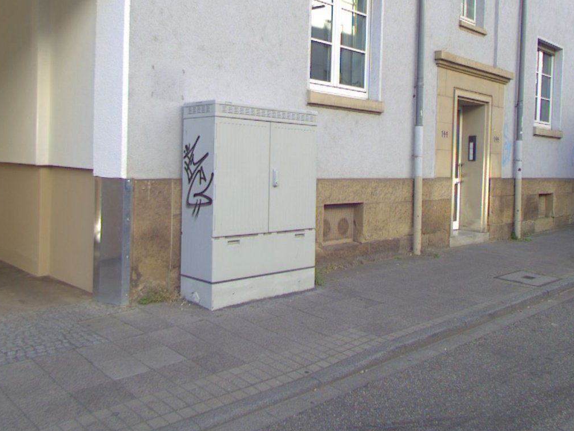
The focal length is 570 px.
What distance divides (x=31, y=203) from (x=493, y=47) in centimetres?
805

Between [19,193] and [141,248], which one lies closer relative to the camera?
[141,248]

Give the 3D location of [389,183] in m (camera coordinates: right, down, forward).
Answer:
(1.42, -0.43, 7.92)

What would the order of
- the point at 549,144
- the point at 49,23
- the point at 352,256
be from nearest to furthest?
the point at 49,23 → the point at 352,256 → the point at 549,144

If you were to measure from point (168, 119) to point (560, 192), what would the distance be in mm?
10143

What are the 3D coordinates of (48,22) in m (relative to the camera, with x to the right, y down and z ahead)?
(-2.61, -2.04, 5.98)

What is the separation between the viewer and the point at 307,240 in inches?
236

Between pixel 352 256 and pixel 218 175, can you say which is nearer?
pixel 218 175

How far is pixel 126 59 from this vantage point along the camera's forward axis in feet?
16.3

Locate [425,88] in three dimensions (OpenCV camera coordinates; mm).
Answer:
(2048, -1812, 8381)

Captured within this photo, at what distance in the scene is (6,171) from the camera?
22.7ft

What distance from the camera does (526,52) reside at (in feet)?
35.0

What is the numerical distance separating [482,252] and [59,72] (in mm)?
6386

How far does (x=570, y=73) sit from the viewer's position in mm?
12625

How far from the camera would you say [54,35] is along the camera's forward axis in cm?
592

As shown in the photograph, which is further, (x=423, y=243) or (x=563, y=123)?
(x=563, y=123)

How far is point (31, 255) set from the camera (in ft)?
20.9

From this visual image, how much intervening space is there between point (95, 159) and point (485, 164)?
724 cm

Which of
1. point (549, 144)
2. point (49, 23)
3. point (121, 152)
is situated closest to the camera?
point (121, 152)

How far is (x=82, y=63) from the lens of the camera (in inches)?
215

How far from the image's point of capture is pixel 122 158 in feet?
16.5

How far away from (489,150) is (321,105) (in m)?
4.56

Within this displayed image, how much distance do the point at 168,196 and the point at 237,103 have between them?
1.07 metres
